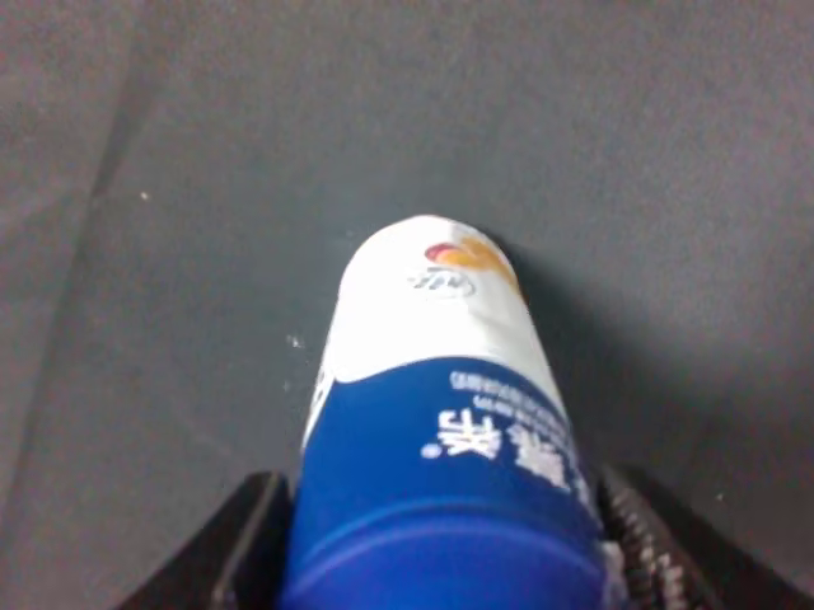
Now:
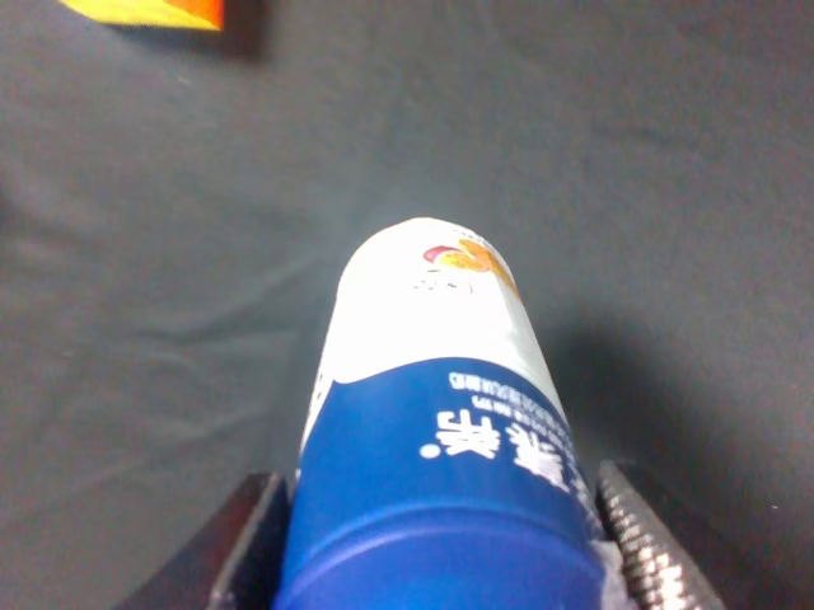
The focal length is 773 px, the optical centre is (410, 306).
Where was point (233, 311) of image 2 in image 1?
out of view
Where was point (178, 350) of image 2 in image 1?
out of view
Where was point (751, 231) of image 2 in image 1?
[727, 139]
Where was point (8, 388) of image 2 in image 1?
out of view
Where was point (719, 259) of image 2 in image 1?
[680, 181]
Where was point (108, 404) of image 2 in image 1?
out of view
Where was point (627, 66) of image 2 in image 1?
out of view
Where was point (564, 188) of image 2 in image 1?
[456, 78]
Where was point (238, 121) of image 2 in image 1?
out of view
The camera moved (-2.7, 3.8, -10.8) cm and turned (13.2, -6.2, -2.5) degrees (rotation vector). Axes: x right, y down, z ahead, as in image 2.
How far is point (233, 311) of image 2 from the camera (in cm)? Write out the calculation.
Same point in image 1: out of view, so can't triangulate
Estimated depth ≈ 34.4 cm
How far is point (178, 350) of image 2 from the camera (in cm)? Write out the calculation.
Same point in image 1: out of view, so can't triangulate
Estimated depth ≈ 34.8 cm
